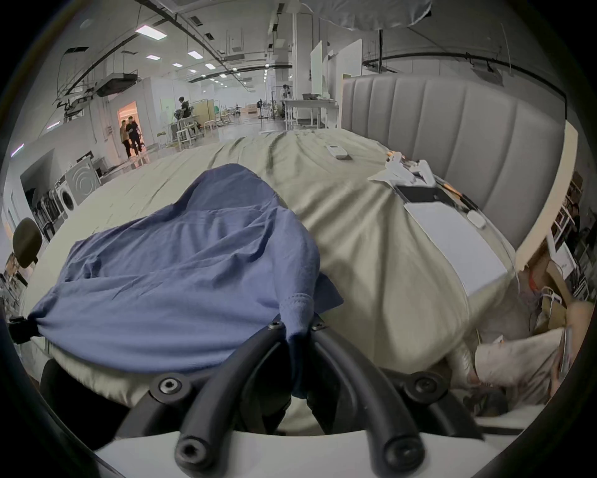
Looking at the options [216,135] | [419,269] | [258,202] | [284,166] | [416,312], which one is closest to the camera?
[416,312]

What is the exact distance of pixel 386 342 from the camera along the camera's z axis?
13.9 centimetres

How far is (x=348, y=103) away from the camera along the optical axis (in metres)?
0.79

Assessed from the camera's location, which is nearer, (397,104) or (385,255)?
(385,255)

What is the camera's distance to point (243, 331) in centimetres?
13.8

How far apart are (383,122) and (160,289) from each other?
885 millimetres

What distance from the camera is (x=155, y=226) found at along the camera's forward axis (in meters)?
0.26

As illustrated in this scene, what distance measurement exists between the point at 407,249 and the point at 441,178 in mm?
412

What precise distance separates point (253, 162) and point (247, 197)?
0.26 meters

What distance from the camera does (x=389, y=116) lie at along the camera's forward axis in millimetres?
552

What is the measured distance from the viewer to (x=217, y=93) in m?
4.57

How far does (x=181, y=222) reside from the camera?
0.854 feet

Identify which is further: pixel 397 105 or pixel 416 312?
pixel 397 105

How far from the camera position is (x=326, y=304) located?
164mm

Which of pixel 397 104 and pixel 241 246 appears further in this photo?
pixel 397 104

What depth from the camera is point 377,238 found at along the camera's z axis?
0.24m

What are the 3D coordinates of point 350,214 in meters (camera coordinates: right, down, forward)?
(0.087, -0.041, 0.287)

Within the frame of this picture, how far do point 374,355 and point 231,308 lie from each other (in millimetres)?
145

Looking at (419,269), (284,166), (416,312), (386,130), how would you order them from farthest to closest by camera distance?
1. (386,130)
2. (284,166)
3. (419,269)
4. (416,312)

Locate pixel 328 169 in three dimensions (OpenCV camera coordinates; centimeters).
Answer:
(7.7, -18.3, 43.5)

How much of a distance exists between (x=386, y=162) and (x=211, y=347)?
58.8cm

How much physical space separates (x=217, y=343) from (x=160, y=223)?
0.848 ft

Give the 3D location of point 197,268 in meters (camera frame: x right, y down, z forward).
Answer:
(-0.125, 0.037, 0.193)
